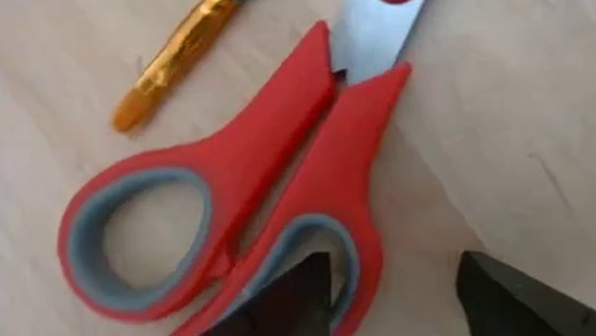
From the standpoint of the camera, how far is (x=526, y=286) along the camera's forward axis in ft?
0.26

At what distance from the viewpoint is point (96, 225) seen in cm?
10.5

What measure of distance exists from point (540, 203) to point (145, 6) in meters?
0.09

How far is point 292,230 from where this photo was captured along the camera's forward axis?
98 millimetres

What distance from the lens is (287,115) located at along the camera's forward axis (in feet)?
0.32

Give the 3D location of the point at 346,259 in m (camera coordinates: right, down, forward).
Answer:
(0.011, 0.020, 0.099)

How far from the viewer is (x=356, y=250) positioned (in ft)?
0.32

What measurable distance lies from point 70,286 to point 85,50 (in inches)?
1.96

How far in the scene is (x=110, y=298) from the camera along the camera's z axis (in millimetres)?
102

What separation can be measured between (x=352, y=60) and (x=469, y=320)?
2.39 inches

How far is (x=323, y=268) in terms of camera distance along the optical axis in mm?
95

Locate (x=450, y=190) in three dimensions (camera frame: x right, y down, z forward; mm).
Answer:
(32, 5, 94)

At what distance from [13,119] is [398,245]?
0.09 meters

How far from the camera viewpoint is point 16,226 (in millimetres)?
109

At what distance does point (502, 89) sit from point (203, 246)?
0.07 metres

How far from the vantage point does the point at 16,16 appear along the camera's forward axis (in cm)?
10.6

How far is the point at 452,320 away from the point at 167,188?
6.8 centimetres

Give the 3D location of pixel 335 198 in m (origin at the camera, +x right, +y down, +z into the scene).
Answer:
(0.008, 0.006, 0.097)
